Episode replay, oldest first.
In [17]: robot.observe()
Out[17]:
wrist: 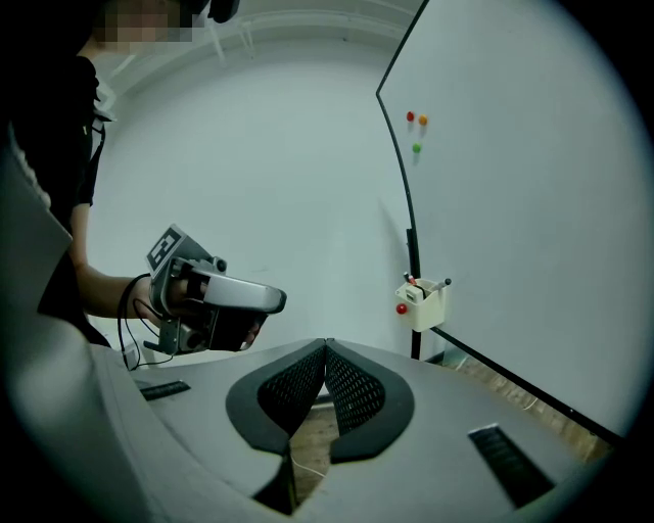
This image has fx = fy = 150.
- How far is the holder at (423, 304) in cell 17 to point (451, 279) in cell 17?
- around 3.8 inches
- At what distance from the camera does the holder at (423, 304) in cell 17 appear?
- around 13.4 inches
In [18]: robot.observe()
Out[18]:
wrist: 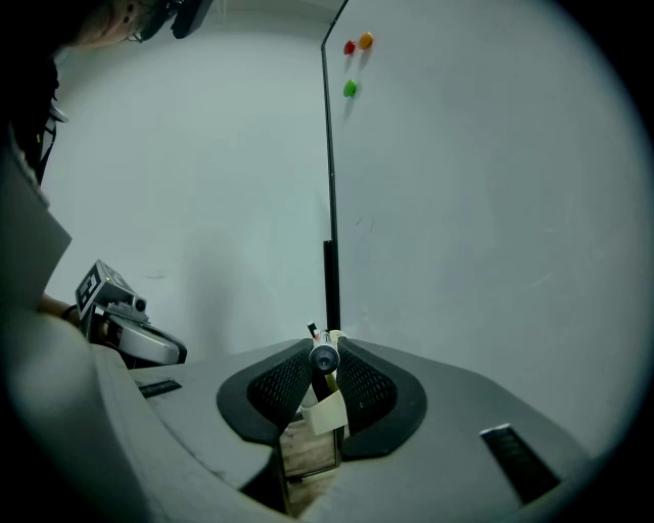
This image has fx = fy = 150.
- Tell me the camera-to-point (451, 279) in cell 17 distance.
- around 13.0 inches
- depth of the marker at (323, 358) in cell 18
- around 3.5 inches
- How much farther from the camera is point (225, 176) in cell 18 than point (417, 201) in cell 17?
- 5.3 inches
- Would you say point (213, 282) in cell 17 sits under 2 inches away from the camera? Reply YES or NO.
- NO
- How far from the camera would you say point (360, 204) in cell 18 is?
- around 7.1 inches
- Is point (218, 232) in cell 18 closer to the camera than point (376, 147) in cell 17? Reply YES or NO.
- YES
